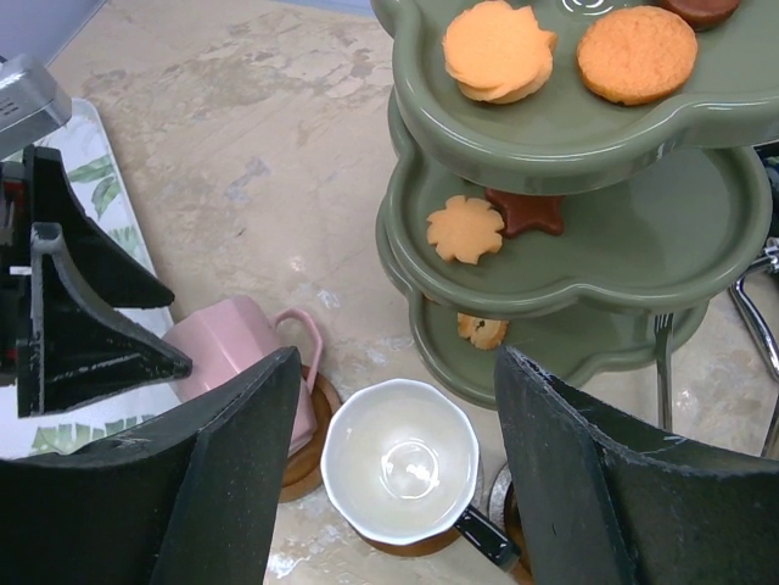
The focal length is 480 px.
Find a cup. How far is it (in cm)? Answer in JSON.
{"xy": [402, 447], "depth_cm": 27.2}
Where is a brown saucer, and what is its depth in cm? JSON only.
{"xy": [301, 480], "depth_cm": 35.6}
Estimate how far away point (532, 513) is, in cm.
10.7
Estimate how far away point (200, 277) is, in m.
0.45
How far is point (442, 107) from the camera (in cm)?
18.0
